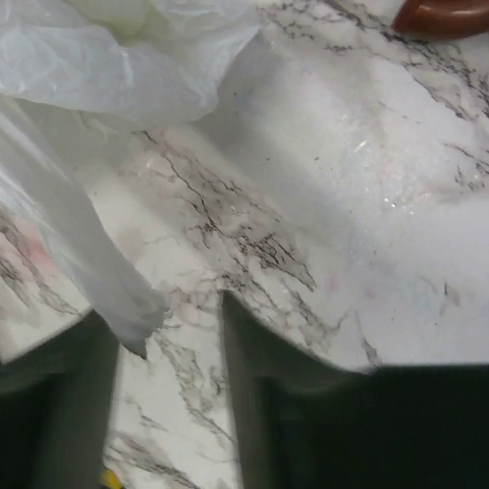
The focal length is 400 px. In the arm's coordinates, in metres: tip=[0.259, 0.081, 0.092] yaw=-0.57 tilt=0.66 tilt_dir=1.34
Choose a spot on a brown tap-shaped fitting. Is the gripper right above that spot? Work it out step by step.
Brown tap-shaped fitting: at (423, 19)
Spot straight below the gripper: (213, 245)
Offset right in the image ≈ 0.091 m
Offset up in the image ≈ 0.105 m
Image right, in the arm's axes = (cos(yaw), sin(yaw)) = (cos(-0.57), sin(-0.57)) = (0.842, -0.540)
Image up, in the arm's axes = (-sin(yaw), cos(yaw)) = (0.540, 0.842)
Move = offset right · image right + offset up · image up = 0.091 · (0.842, -0.540) + 0.105 · (0.540, 0.842) = (0.133, 0.039) m
Goal = tip + move = (0.259, 0.081) + (0.133, 0.039) = (0.392, 0.120) m
Length of the move = √(0.133² + 0.039²) = 0.139 m
Lined up (within 0.02 m)? 0.139 ≥ 0.02, so no
